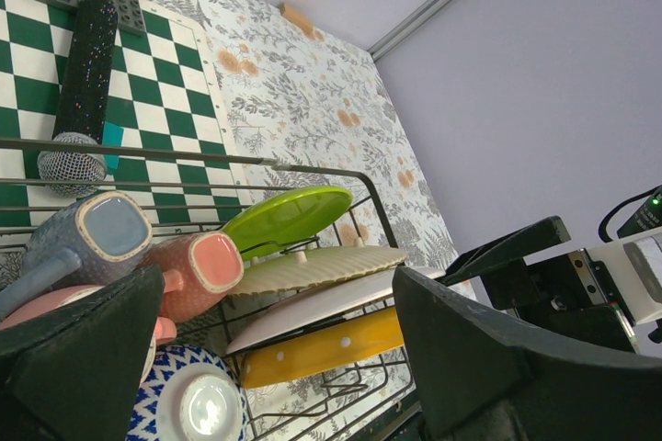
Q1. Would panning the wrist camera slightly left bring the pink mug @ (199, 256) nearer the image centre? Answer in JSON.
A1. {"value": "yes"}

Q2. To push the blue-patterned bowl @ (190, 403) off the nearer of the photo's left and right edges, which side of it do I poke, right or left? Answer in JSON.
A2. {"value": "right"}

Q3. Quick one, camera's view: which side of the pink mug is farther from the gripper, left or right? Answer in JSON.
A3. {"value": "left"}

